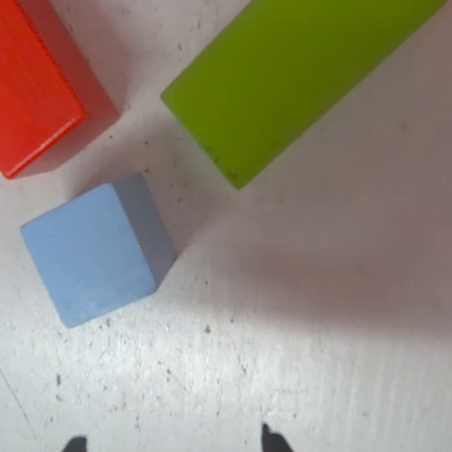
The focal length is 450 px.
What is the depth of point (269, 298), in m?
0.145
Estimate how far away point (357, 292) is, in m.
0.140
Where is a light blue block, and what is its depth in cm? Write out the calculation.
Position in the image: (101, 246)
Edges: (78, 197), (128, 303)
Size in the image = sqrt((128 - 78)^2 + (303 - 197)^2) = 117 px
Physical size ≈ 3.0 cm
Depth = focal length * physical size / size in the image = 450 * 3.0 / 117 = 11.5 cm
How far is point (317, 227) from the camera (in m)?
0.139
